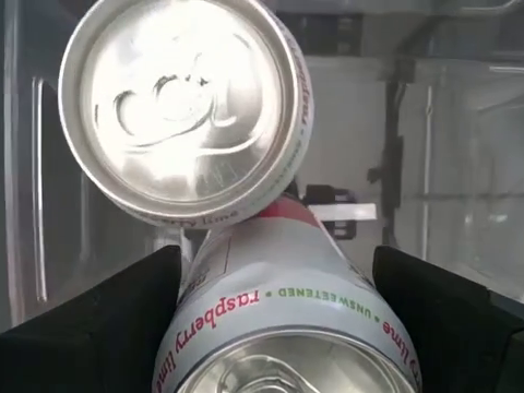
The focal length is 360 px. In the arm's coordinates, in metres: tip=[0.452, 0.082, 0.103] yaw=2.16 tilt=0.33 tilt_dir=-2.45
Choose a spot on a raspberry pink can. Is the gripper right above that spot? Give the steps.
Raspberry pink can: pixel (277, 317)
Where the gripper would land: (285, 261)
Gap right in the picture ≈ -0.003 m
Gap up in the picture ≈ -0.001 m
Picture right, in the arm's axes = (cos(yaw), sin(yaw)) = (cos(2.16), sin(2.16)) = (-0.556, 0.831)
Picture up, in the arm's axes = (-sin(yaw), cos(yaw)) = (-0.831, -0.556)
Move = gap right * picture right + gap up * picture up = -0.003 * (-0.556, 0.831) + (-0.001) * (-0.831, -0.556) = (0.002, -0.002) m
Goal = tip + move = (0.452, 0.082) + (0.002, -0.002) = (0.454, 0.080) m
Length of the move = sqrt(0.002^2 + (-0.002)^2) = 0.003 m
Lined up (within 0.02 m)? 0.003 < 0.02, so yes
